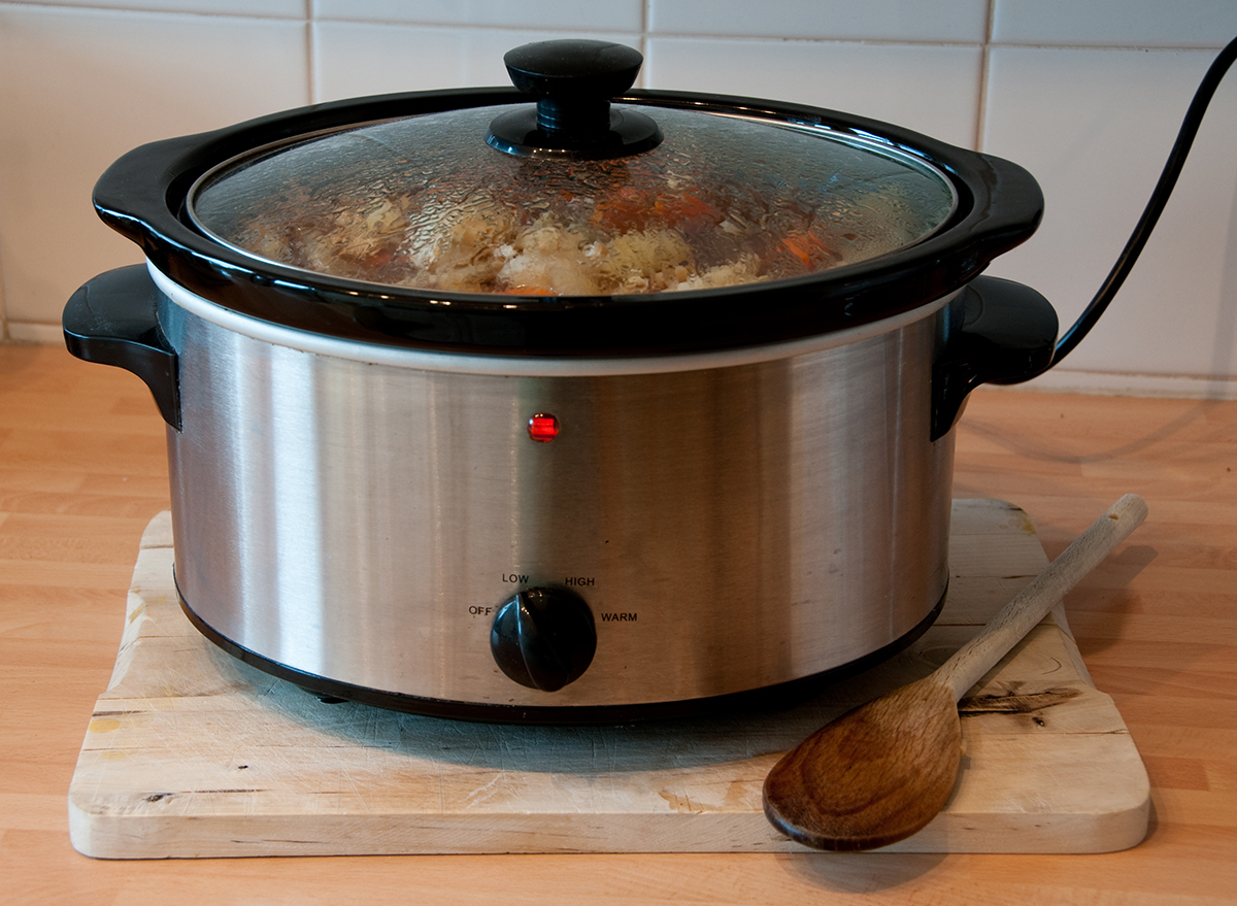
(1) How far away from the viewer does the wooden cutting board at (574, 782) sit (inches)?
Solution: Roughly 29.9 inches from the viewpoint.
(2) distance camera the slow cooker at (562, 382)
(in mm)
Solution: Estimated at 687 millimeters.
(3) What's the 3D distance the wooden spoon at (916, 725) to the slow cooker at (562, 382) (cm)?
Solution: That's roughly 20.6 centimeters.
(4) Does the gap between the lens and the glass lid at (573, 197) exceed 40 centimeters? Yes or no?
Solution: Yes
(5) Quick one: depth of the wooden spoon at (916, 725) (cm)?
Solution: The camera is 76.7 centimeters from the wooden spoon at (916, 725).
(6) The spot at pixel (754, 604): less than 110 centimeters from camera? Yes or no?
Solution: Yes
